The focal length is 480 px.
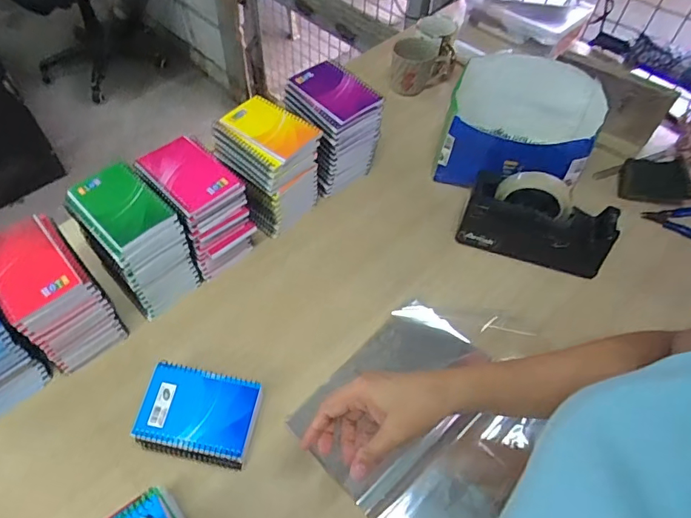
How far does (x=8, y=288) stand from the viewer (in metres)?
0.505

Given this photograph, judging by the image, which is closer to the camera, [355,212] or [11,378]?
[11,378]

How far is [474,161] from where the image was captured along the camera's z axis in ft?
2.683

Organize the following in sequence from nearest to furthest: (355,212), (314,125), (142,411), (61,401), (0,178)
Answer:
(142,411), (61,401), (314,125), (355,212), (0,178)

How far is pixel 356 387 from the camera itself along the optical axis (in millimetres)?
437

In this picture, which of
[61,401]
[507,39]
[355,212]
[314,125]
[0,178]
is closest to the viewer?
[61,401]

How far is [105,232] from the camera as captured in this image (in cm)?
56.4

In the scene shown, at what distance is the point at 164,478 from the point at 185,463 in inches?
1.12

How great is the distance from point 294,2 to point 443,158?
151.1 cm

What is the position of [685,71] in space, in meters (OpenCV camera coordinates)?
(0.733, -0.409, 1.120)

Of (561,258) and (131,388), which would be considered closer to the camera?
(131,388)

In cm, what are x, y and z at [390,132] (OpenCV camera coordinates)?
(8.8, -26.0, 99.1)

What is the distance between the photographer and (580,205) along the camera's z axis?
92.8cm

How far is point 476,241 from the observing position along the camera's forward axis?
785 mm

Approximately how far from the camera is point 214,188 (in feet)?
2.061

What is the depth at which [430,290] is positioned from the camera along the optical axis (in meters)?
0.779

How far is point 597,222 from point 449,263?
217mm

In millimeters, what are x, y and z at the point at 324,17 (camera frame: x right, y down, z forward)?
(-86, -951, 1877)

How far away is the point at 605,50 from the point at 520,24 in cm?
20.9

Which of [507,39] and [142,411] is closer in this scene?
[142,411]

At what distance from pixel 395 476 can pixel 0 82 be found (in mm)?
2174

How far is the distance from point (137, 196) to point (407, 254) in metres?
0.433

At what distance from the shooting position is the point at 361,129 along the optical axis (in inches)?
29.92
